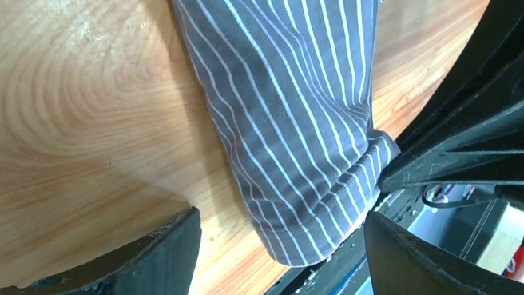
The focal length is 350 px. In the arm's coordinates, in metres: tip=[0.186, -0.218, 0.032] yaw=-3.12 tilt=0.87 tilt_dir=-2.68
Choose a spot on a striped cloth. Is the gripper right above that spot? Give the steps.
Striped cloth: pixel (279, 35)
Spot straight below the gripper: (280, 217)
Error right in the image ≈ 0.004 m
Error up in the image ≈ 0.073 m
Image right, in the arm's axes = (cos(yaw), sin(yaw)) = (cos(-3.12), sin(-3.12)) = (-1.000, -0.022)
Image up, in the arm's axes = (-sin(yaw), cos(yaw)) = (0.022, -1.000)
Move = error right · image right + error up · image up = 0.004 · (-1.000, -0.022) + 0.073 · (0.022, -1.000) = (-0.002, -0.073) m
Goal = tip + move = (0.186, -0.218) + (-0.002, -0.073) = (0.184, -0.291) m
Length of the move = √((-0.002)² + (-0.073)²) = 0.073 m
Lined up (within 0.02 m)? 0.073 ≥ 0.02, so no
